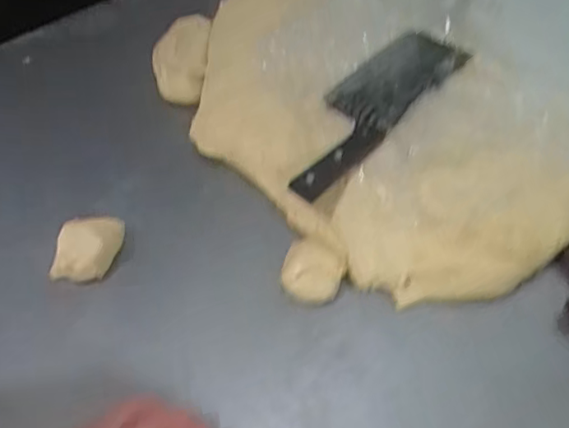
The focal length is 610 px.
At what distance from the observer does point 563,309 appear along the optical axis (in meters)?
0.561

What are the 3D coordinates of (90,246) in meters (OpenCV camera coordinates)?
(-0.175, 0.029, 0.550)

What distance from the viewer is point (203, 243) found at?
58.5cm

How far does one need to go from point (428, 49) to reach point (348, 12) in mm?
105

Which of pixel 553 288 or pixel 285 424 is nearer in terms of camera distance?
pixel 285 424

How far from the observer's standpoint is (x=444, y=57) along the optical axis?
2.214 ft

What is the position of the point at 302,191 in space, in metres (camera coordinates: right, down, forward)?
(0.016, -0.021, 0.558)

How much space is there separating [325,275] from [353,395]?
108mm

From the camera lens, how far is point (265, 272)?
1.859 ft

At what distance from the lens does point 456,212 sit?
0.556 meters

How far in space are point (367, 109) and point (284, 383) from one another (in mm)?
280

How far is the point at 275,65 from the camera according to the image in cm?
70.2

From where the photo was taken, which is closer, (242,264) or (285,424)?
(285,424)

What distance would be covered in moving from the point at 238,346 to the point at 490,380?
225mm

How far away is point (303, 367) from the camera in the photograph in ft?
1.780

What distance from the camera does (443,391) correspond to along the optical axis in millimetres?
529

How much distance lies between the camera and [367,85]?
0.628m

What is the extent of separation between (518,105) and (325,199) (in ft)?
0.736

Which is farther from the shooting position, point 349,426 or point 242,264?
point 242,264

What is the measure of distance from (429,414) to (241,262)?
21.4 centimetres

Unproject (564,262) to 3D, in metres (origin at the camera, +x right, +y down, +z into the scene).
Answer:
(0.271, 0.047, 0.590)
